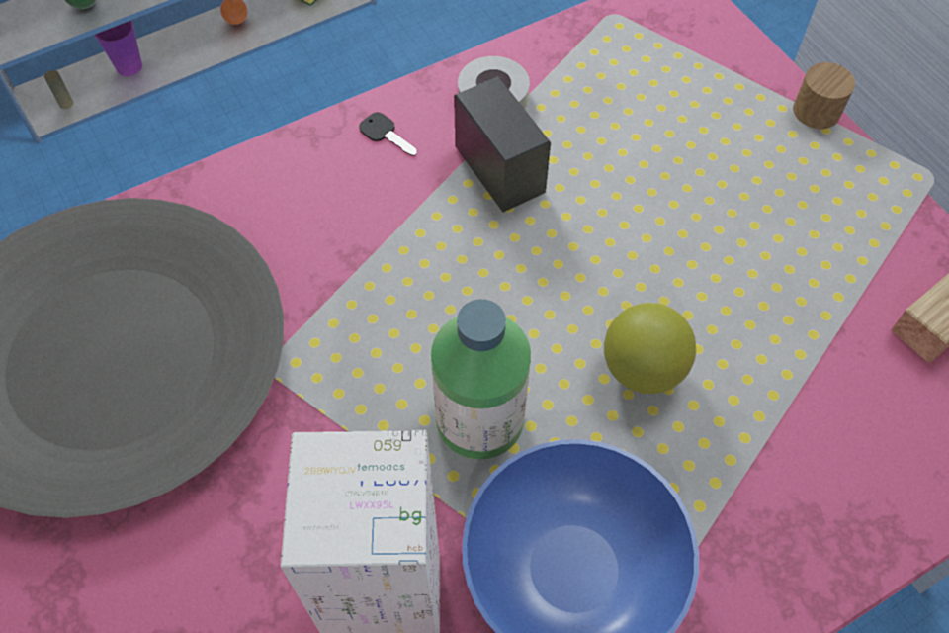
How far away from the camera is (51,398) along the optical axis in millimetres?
717

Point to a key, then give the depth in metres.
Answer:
[384,131], 0.850 metres

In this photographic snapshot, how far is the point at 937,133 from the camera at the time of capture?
3.622ft

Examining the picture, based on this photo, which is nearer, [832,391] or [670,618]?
[670,618]

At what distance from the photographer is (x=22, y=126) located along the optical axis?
2.07 m

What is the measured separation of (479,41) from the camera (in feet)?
7.21

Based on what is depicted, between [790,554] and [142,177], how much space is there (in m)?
1.67

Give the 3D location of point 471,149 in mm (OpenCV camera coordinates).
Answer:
(-3, -139, 808)

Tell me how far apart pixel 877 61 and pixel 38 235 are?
932 mm

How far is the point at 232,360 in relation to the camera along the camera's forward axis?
0.73 metres

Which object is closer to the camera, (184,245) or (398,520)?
(398,520)

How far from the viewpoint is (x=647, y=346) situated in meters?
0.67

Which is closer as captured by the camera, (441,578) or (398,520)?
(398,520)

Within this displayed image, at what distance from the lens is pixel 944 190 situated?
44.60 inches

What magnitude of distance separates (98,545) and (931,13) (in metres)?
0.97

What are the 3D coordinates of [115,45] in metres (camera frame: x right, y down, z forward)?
(-0.757, -0.569, 2.034)

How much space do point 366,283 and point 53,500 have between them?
10.87 inches

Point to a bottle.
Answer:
(480, 381)

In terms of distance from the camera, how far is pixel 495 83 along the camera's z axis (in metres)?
0.79
